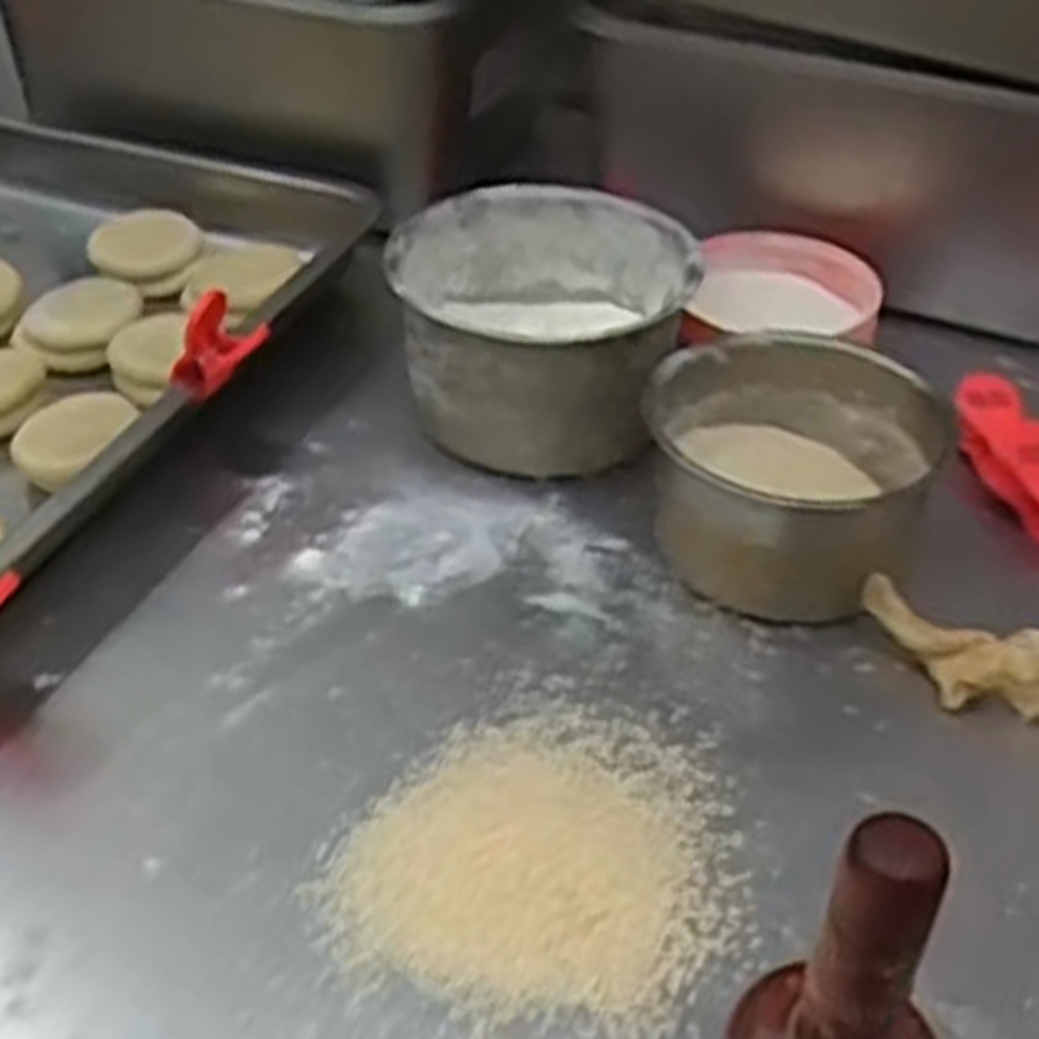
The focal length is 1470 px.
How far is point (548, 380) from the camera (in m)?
0.701
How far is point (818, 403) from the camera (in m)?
0.631
